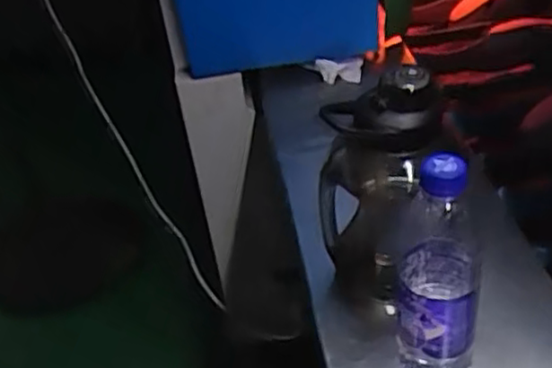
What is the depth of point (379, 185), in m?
0.594
